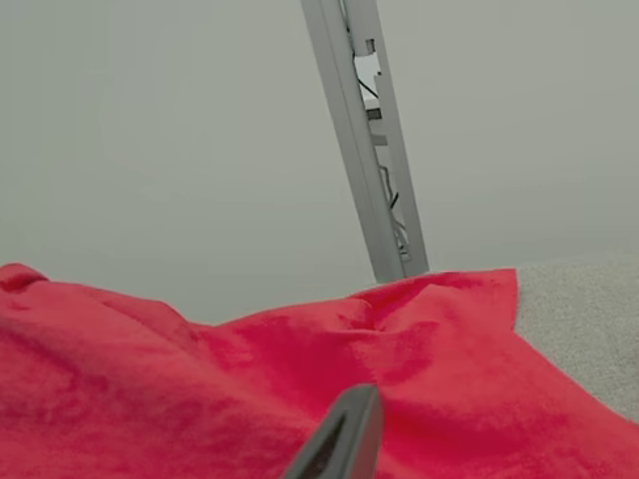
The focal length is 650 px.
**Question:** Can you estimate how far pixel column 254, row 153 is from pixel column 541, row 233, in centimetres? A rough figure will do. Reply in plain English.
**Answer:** The Euclidean distance from pixel column 541, row 233 to pixel column 254, row 153 measures 32 centimetres.

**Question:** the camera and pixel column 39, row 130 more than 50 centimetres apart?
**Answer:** yes

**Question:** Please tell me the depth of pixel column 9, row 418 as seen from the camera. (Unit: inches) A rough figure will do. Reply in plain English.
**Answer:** Along the camera's viewing axis, pixel column 9, row 418 is 13 inches out.

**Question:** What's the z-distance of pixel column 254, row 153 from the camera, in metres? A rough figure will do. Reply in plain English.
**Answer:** In camera coordinates, pixel column 254, row 153 has a depth of 0.72 metres.

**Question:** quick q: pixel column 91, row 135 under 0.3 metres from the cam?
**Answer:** no

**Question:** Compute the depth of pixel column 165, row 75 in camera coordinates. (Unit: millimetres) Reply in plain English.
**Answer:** From the lens, pixel column 165, row 75 is about 706 millimetres away.

